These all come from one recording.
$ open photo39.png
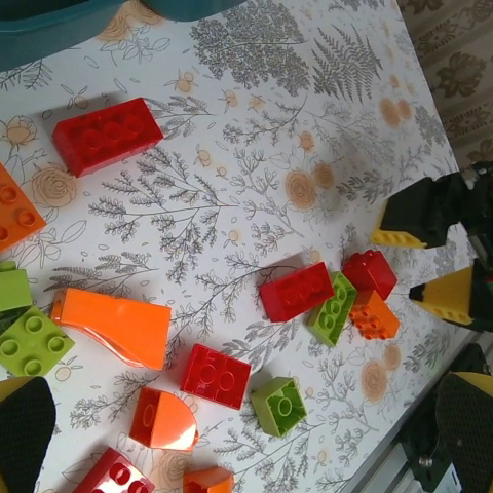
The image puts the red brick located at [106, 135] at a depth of 25.6 cm.
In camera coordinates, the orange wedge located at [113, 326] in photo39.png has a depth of 22.7 cm.
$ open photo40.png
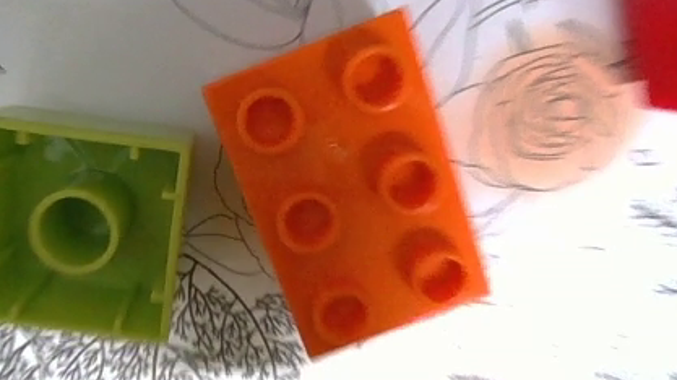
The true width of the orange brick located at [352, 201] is 3.1 cm.
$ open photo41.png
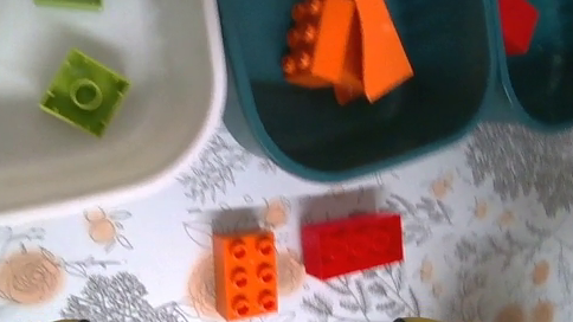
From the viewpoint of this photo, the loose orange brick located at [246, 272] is 26.0 cm away.
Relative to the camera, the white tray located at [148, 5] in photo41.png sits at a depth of 24.1 cm.
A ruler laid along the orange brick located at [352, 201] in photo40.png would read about 4.6 cm.
